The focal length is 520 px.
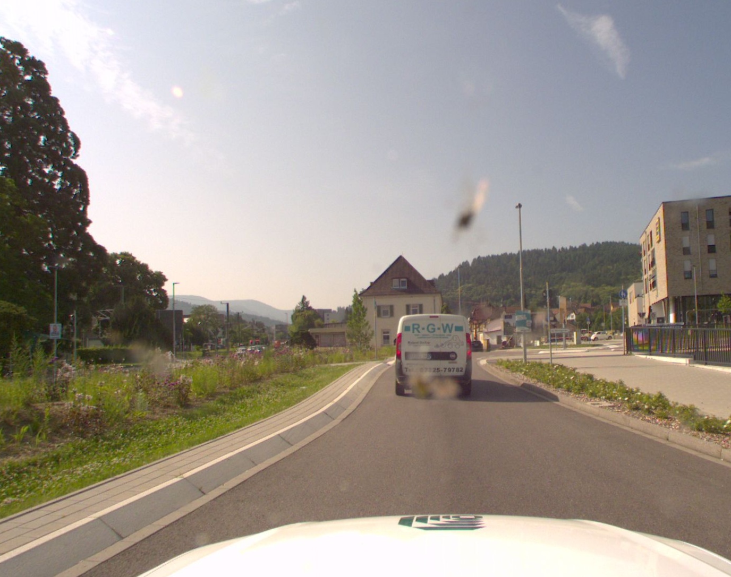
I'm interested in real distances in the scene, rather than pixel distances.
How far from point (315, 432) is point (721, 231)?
69.3m

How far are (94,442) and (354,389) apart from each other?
5.76 meters

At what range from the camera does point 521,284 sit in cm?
1969

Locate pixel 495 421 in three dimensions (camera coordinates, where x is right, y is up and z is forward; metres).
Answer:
(2.11, -2.09, 7.87)

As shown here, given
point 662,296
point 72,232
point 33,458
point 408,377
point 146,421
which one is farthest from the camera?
point 662,296

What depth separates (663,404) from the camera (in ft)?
28.1

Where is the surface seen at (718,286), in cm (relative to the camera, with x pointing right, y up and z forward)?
(4404, 24, 5876)

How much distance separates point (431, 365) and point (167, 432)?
205 inches

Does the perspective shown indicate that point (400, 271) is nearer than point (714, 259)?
No

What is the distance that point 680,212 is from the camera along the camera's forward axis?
201ft

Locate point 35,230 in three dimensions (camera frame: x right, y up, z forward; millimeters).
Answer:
(-23030, 3933, 40691)

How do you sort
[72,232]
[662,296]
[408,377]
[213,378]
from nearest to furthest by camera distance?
[408,377] → [213,378] → [72,232] → [662,296]

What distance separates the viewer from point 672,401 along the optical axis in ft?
29.6

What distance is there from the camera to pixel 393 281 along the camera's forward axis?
75347mm

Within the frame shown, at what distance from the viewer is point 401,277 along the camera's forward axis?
2959 inches

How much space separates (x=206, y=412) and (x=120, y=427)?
205 centimetres

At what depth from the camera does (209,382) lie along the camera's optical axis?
11945 mm

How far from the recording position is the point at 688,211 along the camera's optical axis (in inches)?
2408

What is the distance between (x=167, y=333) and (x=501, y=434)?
209 feet

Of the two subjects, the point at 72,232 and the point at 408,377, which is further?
the point at 72,232

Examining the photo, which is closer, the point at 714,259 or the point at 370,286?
the point at 714,259

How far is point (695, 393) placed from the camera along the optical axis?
1025 centimetres

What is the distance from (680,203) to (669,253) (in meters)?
6.47
